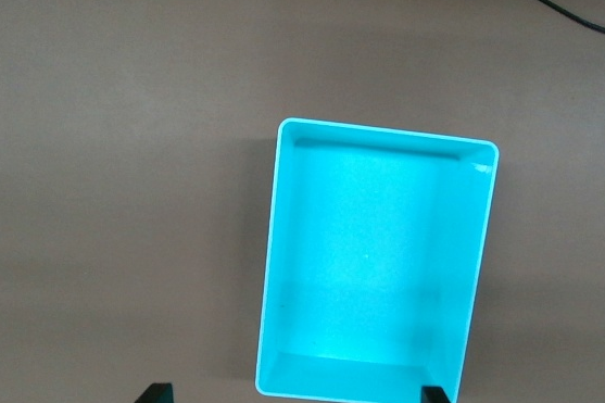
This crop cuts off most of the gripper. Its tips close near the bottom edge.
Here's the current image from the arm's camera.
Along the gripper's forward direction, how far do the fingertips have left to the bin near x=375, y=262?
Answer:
Approx. 40.5 cm.
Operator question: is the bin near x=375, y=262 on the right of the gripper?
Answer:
Yes.
